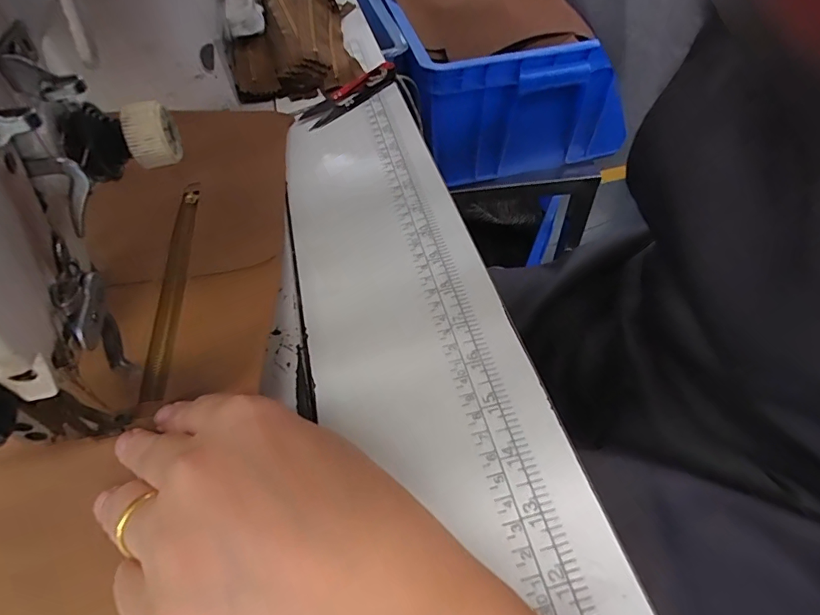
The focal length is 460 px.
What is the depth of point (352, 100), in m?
0.400
